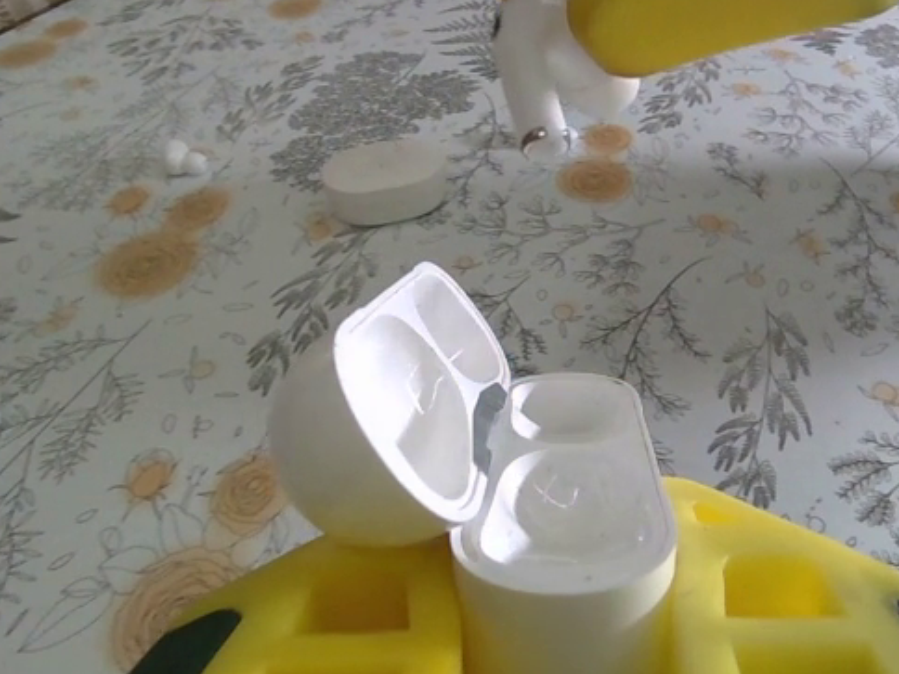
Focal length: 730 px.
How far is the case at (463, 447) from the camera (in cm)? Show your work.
Actual size ≈ 4.0 cm
Edge pixels: (348, 319), (654, 658)
Size in the image = sqrt((654 - 348)^2 + (658 - 319)^2) = 457 px
Depth = focal length * actual size / size in the image = 730 * 4.0 / 457 = 6.4 cm
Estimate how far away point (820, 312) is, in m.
0.313
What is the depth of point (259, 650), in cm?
5.7
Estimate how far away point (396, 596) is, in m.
0.067
